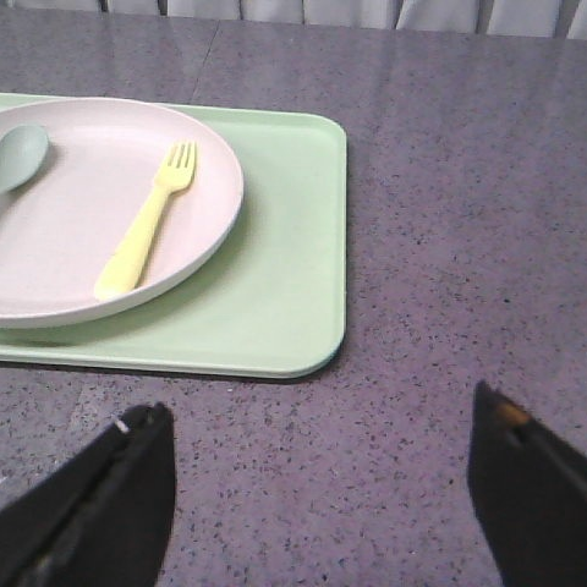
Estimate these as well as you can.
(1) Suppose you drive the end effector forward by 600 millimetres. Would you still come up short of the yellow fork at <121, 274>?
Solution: no
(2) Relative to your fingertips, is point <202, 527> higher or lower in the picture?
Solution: lower
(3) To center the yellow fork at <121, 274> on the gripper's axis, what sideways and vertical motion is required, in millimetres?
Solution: left: 114 millimetres, then down: 51 millimetres
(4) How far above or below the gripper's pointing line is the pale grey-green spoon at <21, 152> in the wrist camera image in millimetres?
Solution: up: 4 millimetres
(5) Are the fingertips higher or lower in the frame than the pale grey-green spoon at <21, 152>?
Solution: lower
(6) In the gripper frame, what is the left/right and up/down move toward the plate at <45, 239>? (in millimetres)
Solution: left: 171 millimetres, then down: 40 millimetres
